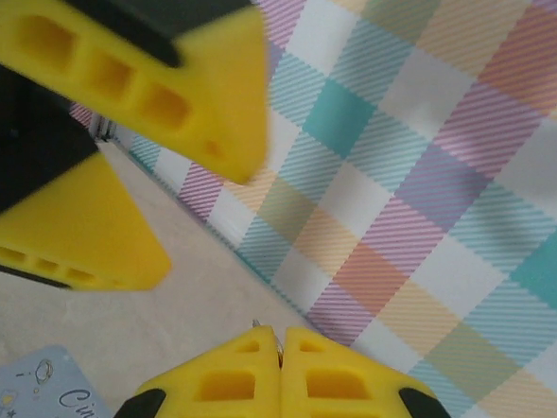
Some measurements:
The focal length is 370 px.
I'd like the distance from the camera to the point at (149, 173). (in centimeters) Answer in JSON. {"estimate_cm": 79.5}
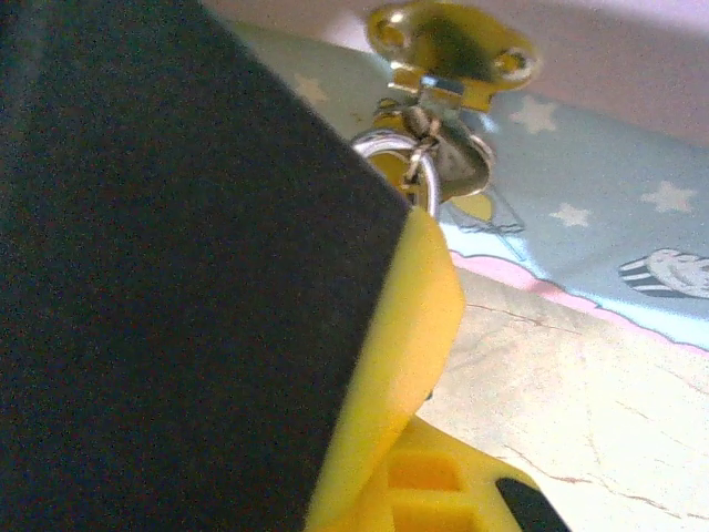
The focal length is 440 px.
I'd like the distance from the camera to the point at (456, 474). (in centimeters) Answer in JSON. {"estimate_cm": 6.6}
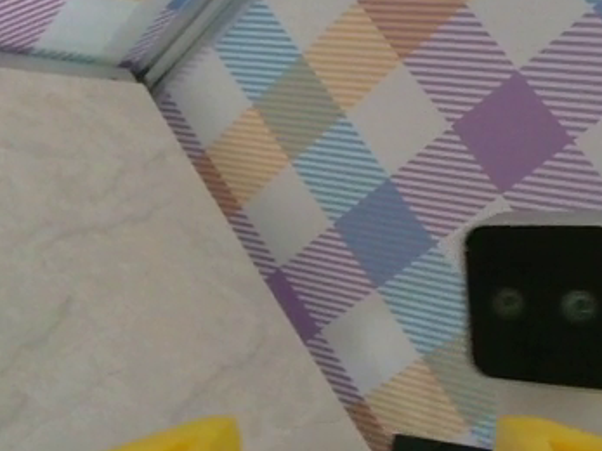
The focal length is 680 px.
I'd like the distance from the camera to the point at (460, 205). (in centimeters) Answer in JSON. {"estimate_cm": 69.5}
